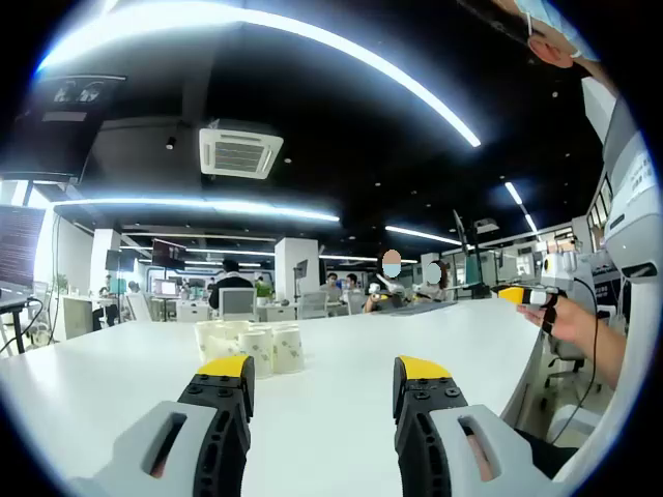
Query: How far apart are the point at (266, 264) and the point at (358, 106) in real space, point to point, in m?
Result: 4.694
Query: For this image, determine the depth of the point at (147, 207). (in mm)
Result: 3663
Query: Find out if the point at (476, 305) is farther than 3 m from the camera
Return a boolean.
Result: False
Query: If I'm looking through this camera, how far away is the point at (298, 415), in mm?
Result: 226
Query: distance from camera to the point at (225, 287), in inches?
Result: 97.1
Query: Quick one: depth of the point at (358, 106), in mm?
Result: 1965
